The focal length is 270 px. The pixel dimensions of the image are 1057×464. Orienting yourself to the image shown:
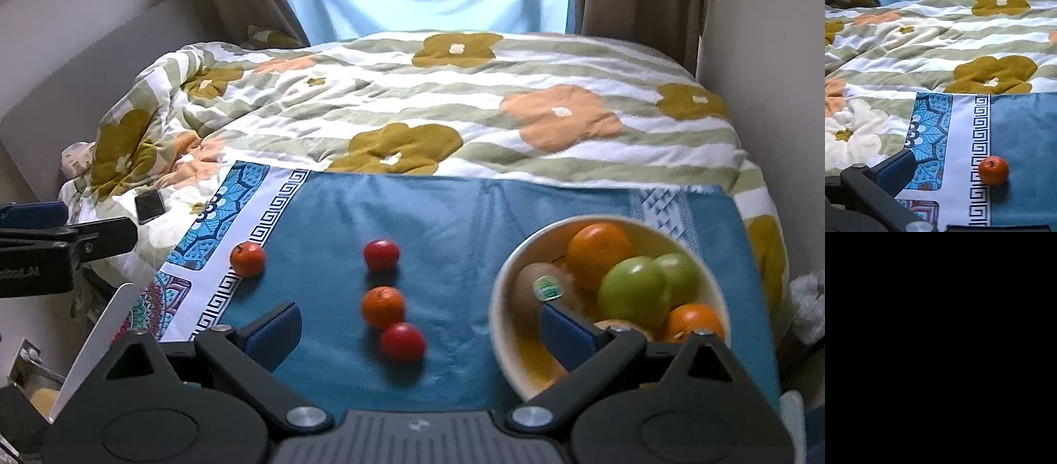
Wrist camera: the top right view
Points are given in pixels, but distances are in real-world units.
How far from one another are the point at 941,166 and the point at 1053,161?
0.155m

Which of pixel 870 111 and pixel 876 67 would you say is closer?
pixel 870 111

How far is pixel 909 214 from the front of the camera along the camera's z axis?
0.248ft

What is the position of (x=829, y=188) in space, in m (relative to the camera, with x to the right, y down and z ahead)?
(-0.046, 0.029, 0.098)

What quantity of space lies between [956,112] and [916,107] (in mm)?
69

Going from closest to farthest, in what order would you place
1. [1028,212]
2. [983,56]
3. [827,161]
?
[1028,212], [827,161], [983,56]

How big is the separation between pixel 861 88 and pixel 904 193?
611mm

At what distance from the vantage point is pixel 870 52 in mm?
1016

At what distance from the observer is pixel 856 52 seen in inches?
40.82

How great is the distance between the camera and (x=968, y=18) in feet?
3.564

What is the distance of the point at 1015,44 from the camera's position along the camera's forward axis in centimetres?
87.2

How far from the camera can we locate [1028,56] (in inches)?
32.17

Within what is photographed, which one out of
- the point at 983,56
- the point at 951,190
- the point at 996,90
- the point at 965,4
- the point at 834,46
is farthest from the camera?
the point at 965,4

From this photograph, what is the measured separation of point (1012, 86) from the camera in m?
0.745

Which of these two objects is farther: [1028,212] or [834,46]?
[834,46]

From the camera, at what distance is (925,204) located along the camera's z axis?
33.2 centimetres

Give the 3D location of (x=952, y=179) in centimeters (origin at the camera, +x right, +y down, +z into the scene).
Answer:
(1.3, 8.5, 35.3)

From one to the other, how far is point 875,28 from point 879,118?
51.3cm

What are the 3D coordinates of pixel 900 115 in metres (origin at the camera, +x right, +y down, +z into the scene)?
(-0.115, 0.000, 0.753)

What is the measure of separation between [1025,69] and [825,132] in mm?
638

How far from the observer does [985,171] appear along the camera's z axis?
324 mm

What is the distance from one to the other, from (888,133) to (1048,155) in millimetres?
458
